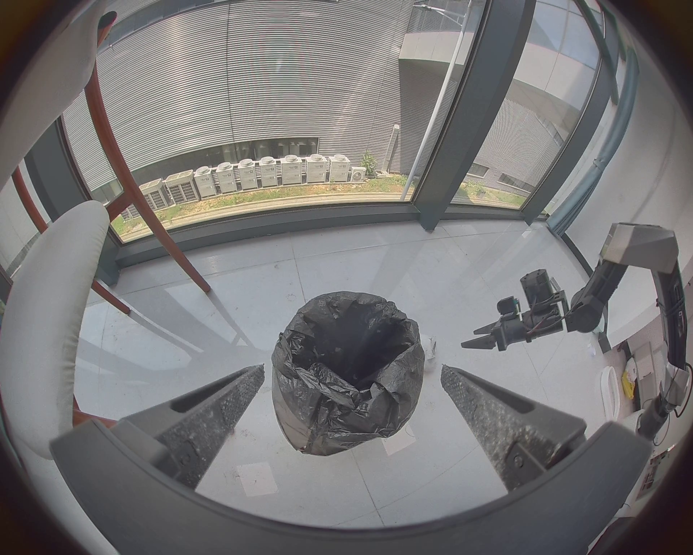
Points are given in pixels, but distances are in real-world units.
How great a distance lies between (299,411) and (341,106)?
75.0 cm

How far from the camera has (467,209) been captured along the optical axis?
1012 mm

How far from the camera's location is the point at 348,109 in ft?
1.543

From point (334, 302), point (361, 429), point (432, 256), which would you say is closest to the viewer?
point (361, 429)

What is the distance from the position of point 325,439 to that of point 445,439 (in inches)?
17.08

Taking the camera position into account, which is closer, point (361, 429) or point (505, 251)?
point (361, 429)

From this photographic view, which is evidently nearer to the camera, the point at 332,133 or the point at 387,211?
the point at 332,133

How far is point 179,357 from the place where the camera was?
1.304 feet

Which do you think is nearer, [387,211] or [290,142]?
[290,142]

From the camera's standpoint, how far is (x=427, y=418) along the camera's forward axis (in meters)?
0.421

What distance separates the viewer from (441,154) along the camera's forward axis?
2.198ft

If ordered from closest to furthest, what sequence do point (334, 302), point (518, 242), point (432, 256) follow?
point (334, 302) < point (432, 256) < point (518, 242)

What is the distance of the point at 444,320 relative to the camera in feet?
1.996

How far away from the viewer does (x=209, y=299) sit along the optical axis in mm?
514

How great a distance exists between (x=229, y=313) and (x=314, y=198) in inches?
20.30

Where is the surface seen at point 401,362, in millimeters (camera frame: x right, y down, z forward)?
(80, 122, 252)

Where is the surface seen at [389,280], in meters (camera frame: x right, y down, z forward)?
(0.156, 0.011, 0.670)

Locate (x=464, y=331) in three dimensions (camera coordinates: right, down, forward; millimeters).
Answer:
(426, 193, 595)

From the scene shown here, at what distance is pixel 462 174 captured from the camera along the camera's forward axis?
2.143 feet

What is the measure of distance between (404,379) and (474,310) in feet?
1.963

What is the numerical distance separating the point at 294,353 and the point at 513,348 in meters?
0.832

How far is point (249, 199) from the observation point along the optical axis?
0.609 m

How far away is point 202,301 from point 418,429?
0.740 m
